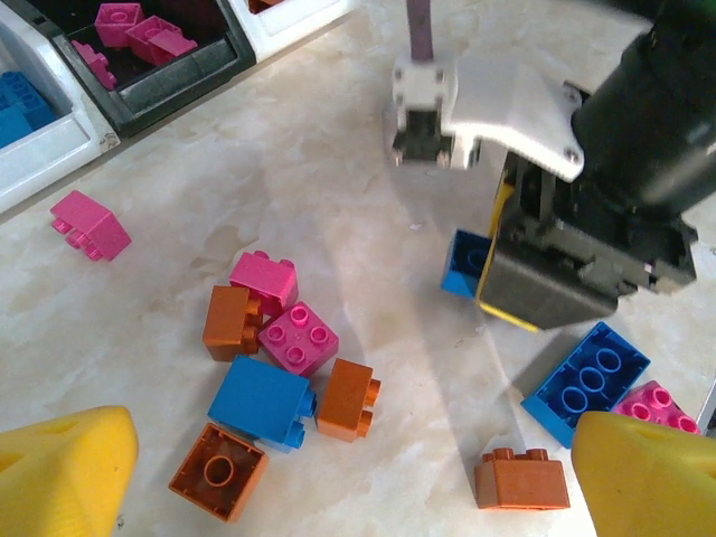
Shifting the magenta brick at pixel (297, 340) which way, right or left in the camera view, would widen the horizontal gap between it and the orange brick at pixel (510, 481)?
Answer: left
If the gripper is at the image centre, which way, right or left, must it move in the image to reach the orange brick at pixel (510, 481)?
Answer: right
